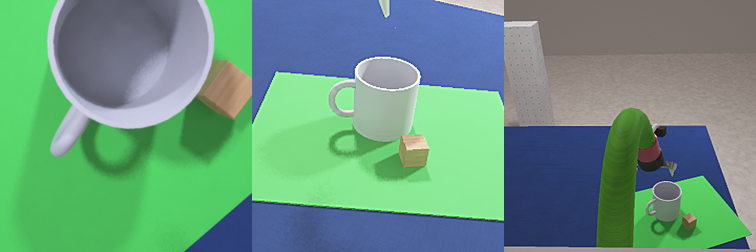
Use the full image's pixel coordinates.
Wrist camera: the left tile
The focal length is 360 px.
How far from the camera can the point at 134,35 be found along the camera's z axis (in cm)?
27.3

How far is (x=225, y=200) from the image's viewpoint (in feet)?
1.033

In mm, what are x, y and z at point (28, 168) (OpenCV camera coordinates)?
(-77, 34, 283)

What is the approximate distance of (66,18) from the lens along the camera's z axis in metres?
0.263

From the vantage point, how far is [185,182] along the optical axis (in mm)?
306

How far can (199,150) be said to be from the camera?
0.993ft

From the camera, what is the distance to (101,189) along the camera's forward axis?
11.64 inches

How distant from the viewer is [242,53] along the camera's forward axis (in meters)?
0.293

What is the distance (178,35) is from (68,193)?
148 millimetres

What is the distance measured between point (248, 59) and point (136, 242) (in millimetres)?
176

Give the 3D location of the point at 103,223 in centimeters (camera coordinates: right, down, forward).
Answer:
(-1.9, 8.1, 30.1)

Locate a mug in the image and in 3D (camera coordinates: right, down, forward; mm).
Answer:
[127,62], at (1, -48, 276)

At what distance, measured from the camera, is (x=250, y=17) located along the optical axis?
289 millimetres

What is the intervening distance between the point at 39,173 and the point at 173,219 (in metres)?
0.119

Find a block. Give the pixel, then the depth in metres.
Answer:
(227, 89), 0.264 metres
